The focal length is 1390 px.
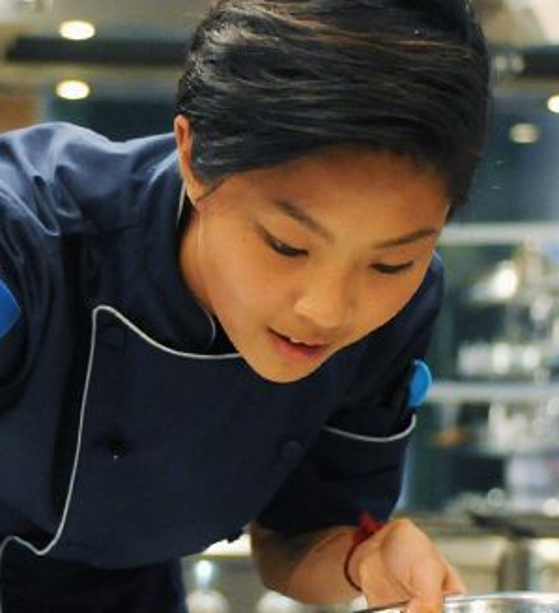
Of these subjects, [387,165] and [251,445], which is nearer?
[387,165]

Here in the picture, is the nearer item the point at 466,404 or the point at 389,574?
the point at 389,574

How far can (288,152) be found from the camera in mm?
1156

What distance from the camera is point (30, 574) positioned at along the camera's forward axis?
1764 mm

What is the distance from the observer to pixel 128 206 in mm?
1531

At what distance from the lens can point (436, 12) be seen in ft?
3.97

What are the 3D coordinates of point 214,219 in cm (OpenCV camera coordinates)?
(-6, -8, 127)

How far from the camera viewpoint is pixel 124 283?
153 centimetres

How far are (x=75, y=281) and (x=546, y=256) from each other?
504 centimetres

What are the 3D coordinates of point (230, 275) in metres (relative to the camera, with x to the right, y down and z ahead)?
(-0.04, -0.03, 1.26)

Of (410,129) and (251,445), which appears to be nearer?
(410,129)

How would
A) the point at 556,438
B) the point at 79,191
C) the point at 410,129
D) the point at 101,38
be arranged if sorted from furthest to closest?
the point at 556,438 → the point at 101,38 → the point at 79,191 → the point at 410,129

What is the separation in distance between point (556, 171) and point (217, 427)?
18.1 ft

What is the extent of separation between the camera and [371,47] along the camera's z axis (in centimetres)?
114

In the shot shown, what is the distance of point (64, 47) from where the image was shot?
3518mm

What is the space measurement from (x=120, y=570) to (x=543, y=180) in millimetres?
5348

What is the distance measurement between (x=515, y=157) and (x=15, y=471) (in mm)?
5545

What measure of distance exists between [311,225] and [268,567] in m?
0.86

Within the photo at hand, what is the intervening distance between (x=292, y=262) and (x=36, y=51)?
2.47 meters

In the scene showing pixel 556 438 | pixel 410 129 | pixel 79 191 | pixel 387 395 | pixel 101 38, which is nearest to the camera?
pixel 410 129

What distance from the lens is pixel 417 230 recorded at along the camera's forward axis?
120cm

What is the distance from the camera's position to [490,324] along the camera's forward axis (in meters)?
6.51

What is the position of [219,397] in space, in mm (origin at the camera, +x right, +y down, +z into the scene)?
(-69, 104, 1595)
